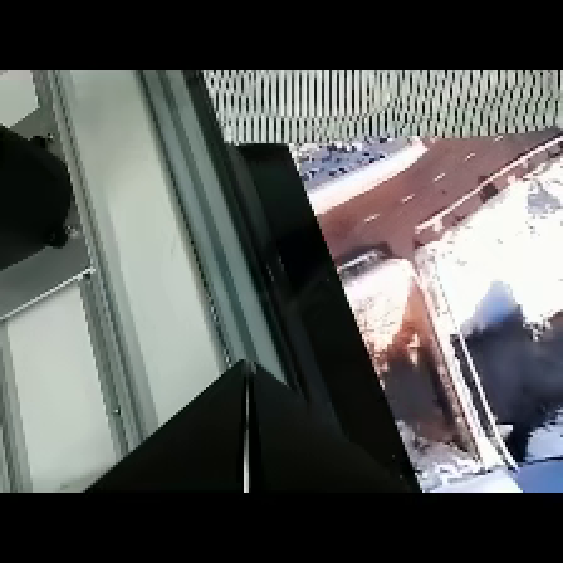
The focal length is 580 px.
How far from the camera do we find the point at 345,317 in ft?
1.31

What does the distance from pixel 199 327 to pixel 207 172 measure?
0.13 metres

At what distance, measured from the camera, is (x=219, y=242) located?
0.47 meters

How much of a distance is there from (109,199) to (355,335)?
272 millimetres

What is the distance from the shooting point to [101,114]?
1.842 feet

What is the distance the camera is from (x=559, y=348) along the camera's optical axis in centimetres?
33.3

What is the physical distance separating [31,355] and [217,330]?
19.7 cm

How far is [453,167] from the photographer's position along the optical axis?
387 mm

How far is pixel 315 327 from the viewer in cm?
40.9

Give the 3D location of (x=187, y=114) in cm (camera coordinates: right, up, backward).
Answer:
(-5.1, 17.5, -50.8)

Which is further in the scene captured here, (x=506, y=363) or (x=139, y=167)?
(x=139, y=167)

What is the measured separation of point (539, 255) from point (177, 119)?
0.32m

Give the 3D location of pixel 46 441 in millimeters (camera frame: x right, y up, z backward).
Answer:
(-174, -113, -505)

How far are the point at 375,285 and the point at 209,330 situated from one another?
13.5 centimetres

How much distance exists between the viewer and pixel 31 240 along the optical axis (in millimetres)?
515

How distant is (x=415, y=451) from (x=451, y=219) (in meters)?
0.15

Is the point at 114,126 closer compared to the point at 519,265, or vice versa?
the point at 519,265

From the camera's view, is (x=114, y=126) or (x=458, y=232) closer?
(x=458, y=232)

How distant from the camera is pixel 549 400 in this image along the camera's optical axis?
1.084ft

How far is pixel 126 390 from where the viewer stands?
0.47 meters

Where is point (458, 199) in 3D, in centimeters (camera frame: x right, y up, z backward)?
(14.1, 7.4, -38.0)
